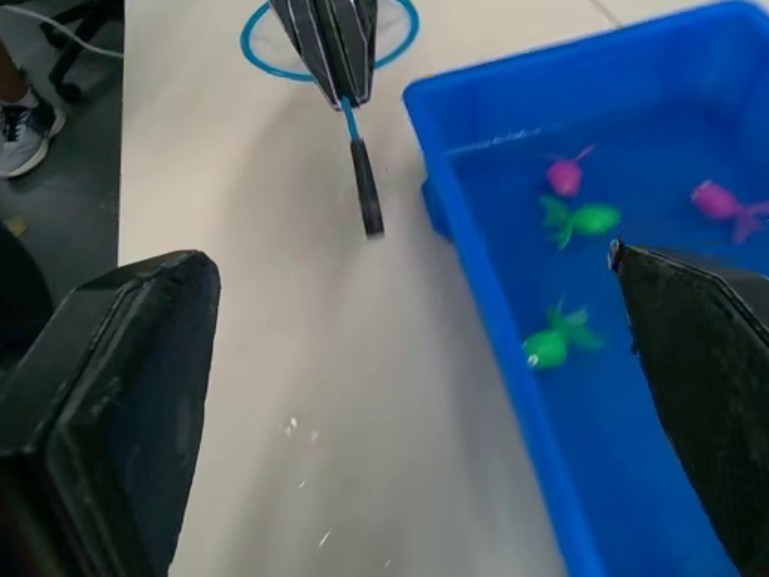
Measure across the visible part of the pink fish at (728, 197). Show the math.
Actual span: about 3.4 cm
Edges: (710, 180), (761, 228)
Apparent span = sqrt((761 - 710)^2 + (228 - 180)^2) = 70 px
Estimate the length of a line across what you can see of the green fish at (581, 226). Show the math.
Actual span: about 3.4 cm
Edges: (544, 220), (609, 231)
Apparent span = sqrt((609 - 544)^2 + (231 - 220)^2) = 66 px
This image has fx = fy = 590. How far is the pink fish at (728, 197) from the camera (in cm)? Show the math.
Distance = focal length * actual span / apparent span = 590 * 3.4 / 70 = 28.7 cm
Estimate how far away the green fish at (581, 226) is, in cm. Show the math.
Distance = focal length * actual span / apparent span = 590 * 3.4 / 66 = 30.4 cm
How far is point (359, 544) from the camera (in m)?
0.253
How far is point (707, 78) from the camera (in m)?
0.345
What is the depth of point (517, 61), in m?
0.308
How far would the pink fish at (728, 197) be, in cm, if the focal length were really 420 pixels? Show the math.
Distance = focal length * actual span / apparent span = 420 * 3.4 / 70 = 20.4 cm
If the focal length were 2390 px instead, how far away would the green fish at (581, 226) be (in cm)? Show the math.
Distance = focal length * actual span / apparent span = 2390 * 3.4 / 66 = 123.1 cm
